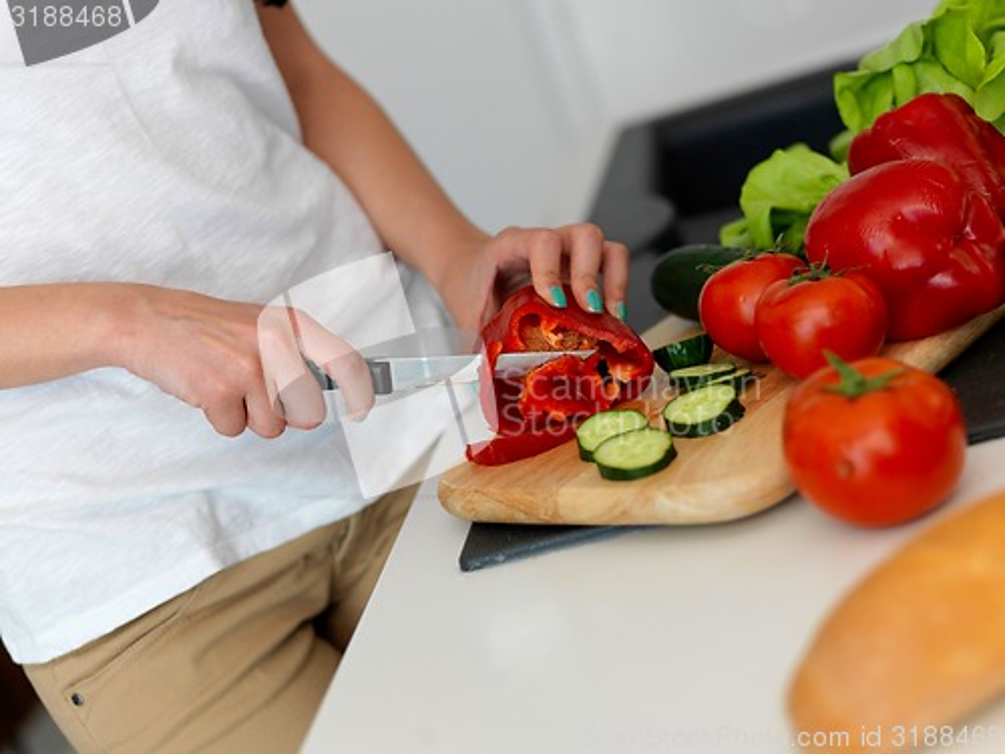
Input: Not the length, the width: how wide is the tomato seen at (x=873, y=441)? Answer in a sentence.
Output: A gripper closing on the tomato seen at (x=873, y=441) needs an opening of about 0.082 m.
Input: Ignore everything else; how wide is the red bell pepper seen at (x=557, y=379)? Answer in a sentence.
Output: The real width of the red bell pepper seen at (x=557, y=379) is roughly 0.074 m.
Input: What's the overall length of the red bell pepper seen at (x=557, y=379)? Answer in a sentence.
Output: The true length of the red bell pepper seen at (x=557, y=379), not its pixel size, is 0.106 m.
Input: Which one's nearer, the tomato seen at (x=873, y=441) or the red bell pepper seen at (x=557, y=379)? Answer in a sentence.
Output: Comparing the tomato seen at (x=873, y=441) with the red bell pepper seen at (x=557, y=379), the nearer to the camera is the tomato.
